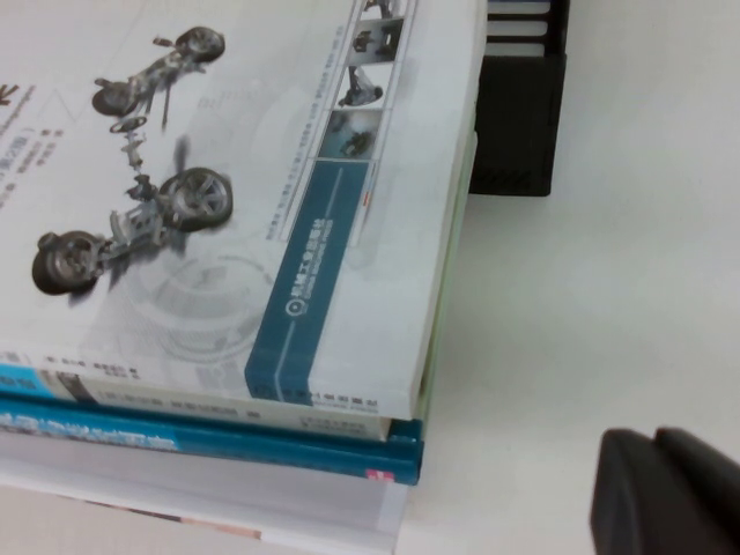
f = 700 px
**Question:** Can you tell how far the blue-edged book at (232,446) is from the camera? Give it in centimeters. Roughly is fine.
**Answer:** 25 centimeters

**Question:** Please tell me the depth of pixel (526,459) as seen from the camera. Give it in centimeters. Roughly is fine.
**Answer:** 31 centimeters

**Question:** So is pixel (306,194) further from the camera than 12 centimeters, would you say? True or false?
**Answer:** true

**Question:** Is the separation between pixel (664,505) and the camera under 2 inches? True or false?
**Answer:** false

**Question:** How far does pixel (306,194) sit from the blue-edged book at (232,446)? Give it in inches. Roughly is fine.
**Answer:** 4 inches

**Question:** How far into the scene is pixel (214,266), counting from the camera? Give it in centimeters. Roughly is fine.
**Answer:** 24 centimeters

